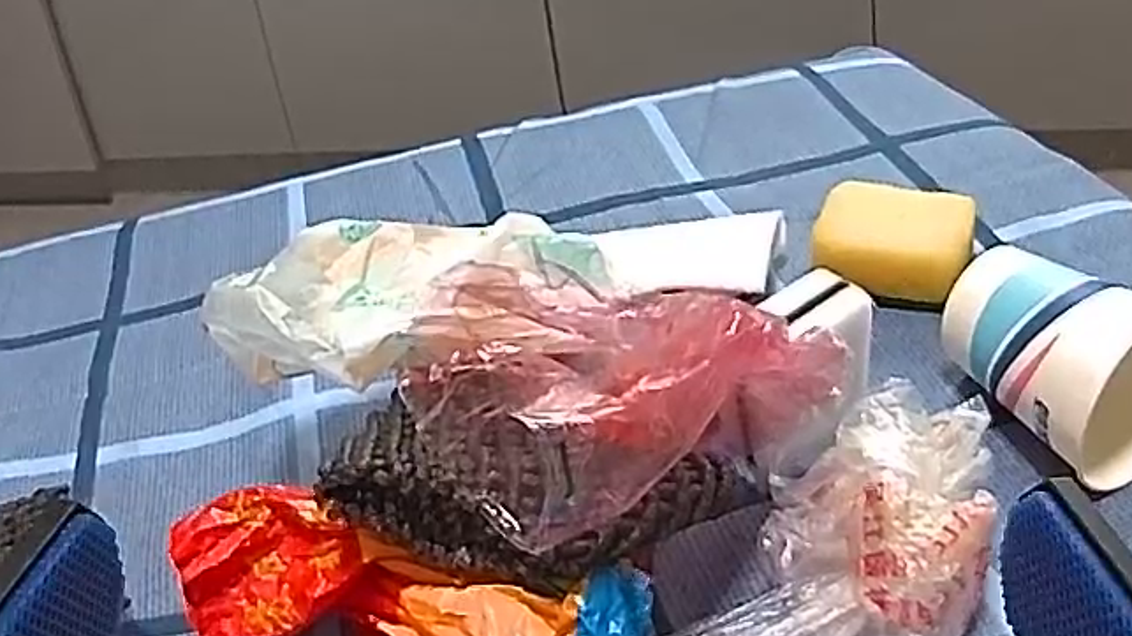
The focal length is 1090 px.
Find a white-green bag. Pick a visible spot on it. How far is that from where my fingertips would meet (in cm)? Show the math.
Where the fingertips would meet: at (549, 480), depth ≈ 13.1 cm
White-green bag: at (354, 291), depth ≈ 35.3 cm
Forward = object depth − fingertip depth = 35.3 − 13.1 = 22.2 cm
Right of the fingertips ≈ -6.4 cm
Down from the fingertips ≈ -0.4 cm
Total distance = √(forward² + right² + down²) = √(22.2² + (-6.4)² + (-0.4)²) = 23.1 cm
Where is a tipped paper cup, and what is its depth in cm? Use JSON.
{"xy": [1085, 362], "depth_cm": 32.1}
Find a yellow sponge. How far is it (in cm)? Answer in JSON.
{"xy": [895, 242], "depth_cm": 44.0}
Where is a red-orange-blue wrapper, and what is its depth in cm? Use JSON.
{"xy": [425, 608], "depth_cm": 29.5}
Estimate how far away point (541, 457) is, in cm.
27.1
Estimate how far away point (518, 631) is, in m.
0.28
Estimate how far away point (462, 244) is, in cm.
38.2
